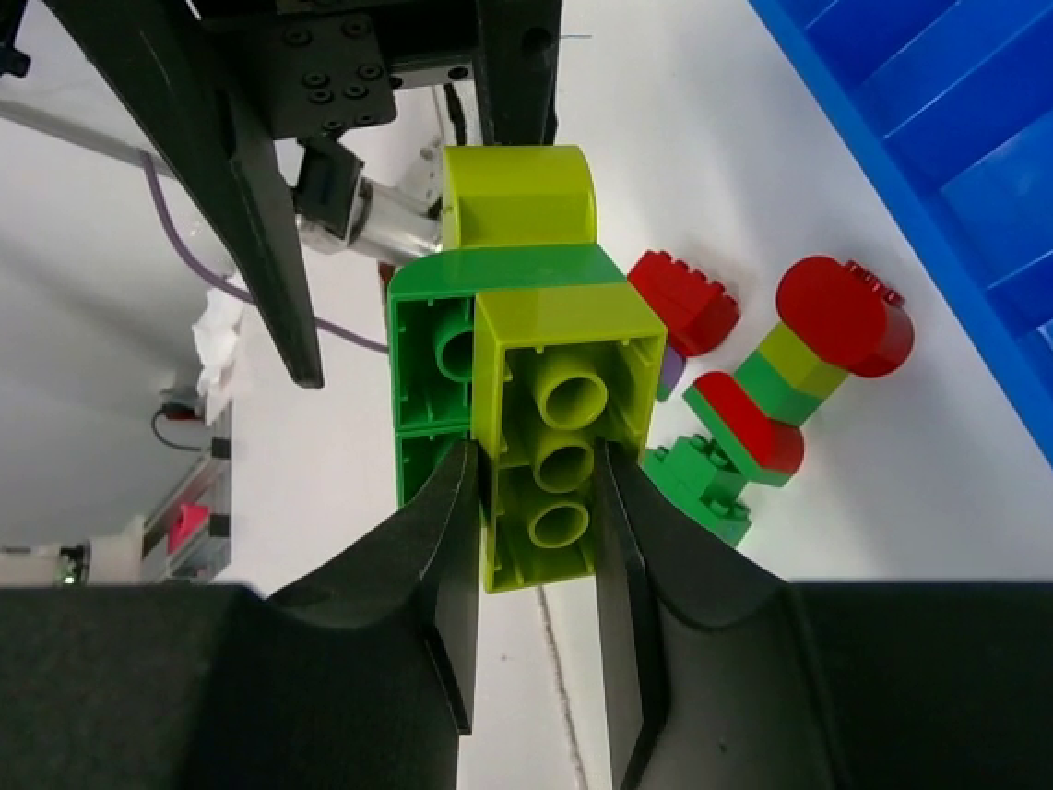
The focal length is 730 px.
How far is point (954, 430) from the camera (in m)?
0.317
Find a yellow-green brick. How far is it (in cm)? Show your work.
Position in the image: (806, 373)
Edges: (767, 338), (834, 391)
Apparent span = √((834 - 767)² + (391 - 338)²) = 85 px
True span ≈ 4.2 cm
Depth = focal length × true span / apparent span = 730 × 4.2 / 85 = 36.1 cm
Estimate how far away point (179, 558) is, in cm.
95.4
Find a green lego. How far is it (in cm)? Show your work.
Position in the image: (565, 357)
Edges: (473, 437), (644, 437)
Apparent span = 644 - 473 = 171 px
True span ≈ 3.3 cm
Depth = focal length × true span / apparent span = 730 × 3.3 / 171 = 14.1 cm
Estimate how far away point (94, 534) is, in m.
1.820
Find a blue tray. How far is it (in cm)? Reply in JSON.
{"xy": [954, 34], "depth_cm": 35.1}
